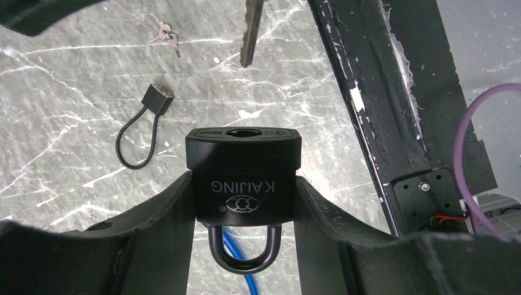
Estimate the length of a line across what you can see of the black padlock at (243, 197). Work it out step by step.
Real size ~ 8.2 cm
Endpoints: (243, 127), (243, 273)
Apparent size = 273 - 127 = 146 px
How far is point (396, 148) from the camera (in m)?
0.338
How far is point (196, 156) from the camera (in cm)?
12.7
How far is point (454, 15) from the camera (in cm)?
29.3
